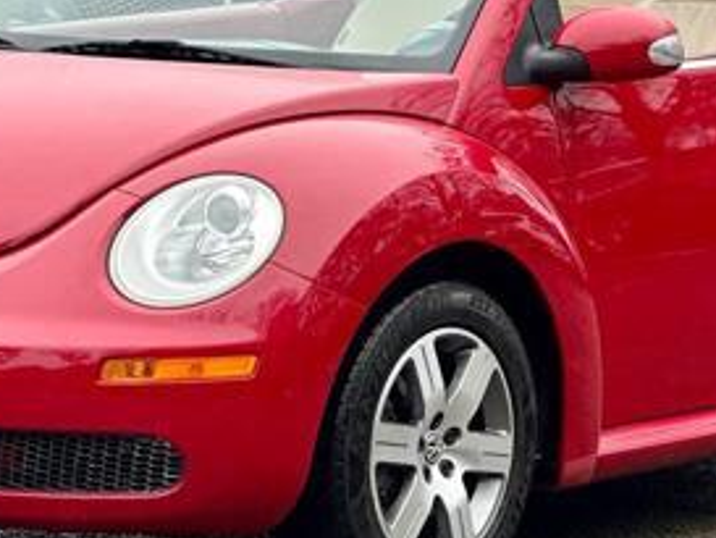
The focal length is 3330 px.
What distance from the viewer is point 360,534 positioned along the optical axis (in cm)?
583

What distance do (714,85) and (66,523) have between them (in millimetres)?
1779

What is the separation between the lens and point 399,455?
233 inches

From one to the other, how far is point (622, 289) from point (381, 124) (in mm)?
708

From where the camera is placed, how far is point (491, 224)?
6.02m

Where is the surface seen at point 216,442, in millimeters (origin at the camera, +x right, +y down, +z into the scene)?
(-237, 289, 5581)

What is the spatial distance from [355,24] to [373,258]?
2.47 feet

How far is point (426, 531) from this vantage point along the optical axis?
19.8ft

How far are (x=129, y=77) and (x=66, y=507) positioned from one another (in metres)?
0.88

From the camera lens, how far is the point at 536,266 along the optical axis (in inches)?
242

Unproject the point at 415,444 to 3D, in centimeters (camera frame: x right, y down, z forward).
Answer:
(10, 31, 593)

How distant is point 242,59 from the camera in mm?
6232

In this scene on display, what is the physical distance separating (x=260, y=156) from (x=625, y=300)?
994 mm

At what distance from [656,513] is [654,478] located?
0.41 m

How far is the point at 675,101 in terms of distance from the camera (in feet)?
21.5

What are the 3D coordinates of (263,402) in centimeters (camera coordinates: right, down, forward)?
(-16, 22, 560)

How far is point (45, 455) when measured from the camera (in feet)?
18.4

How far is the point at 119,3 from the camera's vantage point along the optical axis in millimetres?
6621
